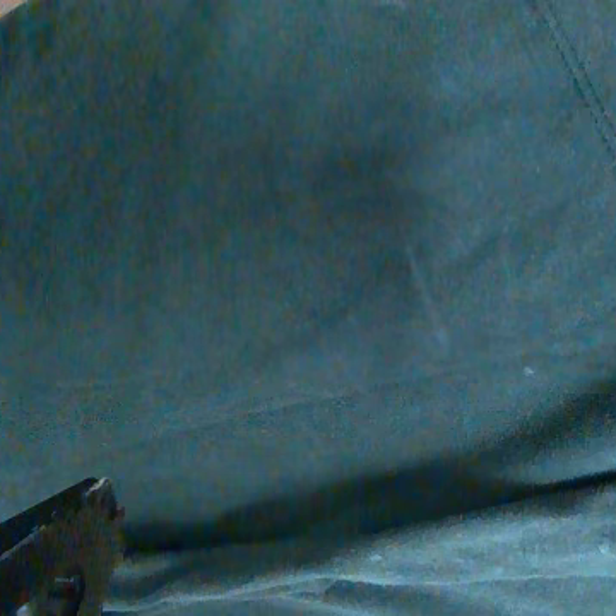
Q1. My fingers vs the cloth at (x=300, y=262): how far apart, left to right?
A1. 3cm left

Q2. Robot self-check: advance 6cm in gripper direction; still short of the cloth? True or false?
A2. True

